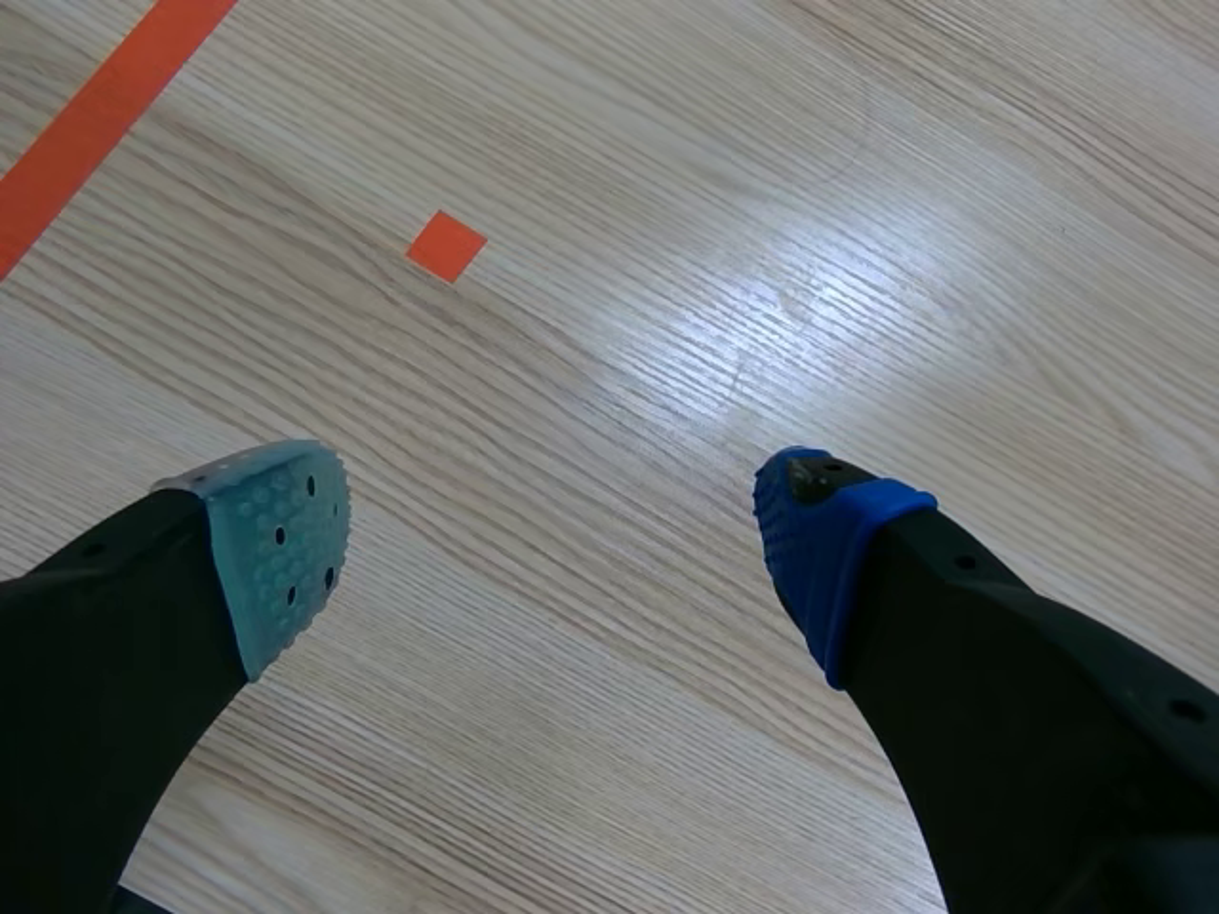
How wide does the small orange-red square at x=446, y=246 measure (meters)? Around 0.019 m.
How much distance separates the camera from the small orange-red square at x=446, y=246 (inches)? Around 10.0 in.
